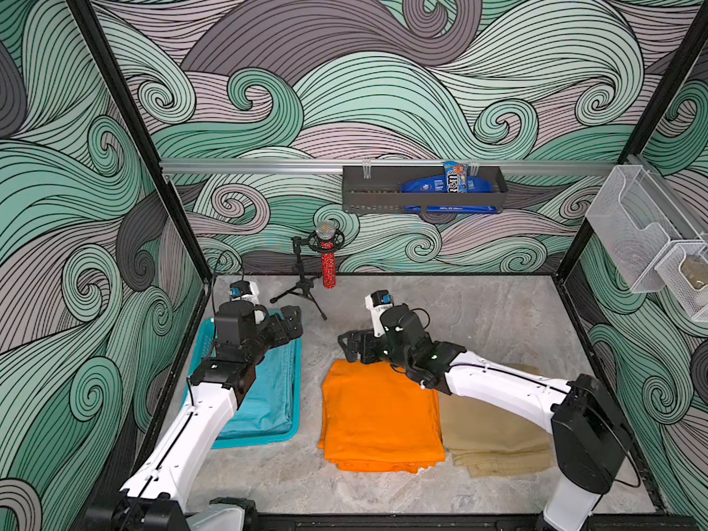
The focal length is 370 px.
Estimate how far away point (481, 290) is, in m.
1.196
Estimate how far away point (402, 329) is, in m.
0.641
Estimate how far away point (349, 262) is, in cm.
124.3
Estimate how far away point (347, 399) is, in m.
0.925
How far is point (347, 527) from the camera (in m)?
0.779
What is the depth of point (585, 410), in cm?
52.2
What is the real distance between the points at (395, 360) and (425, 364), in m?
0.083
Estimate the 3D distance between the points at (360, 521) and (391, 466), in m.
0.127
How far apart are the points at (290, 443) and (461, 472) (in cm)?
39.6
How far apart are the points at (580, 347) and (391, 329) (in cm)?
69.6
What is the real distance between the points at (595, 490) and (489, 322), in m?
0.670
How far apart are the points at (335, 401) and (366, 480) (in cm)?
19.4
